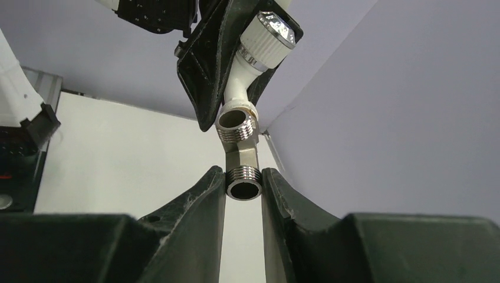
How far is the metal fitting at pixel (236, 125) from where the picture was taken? 6.6 inches
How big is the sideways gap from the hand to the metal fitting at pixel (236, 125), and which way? 0.2 inches left
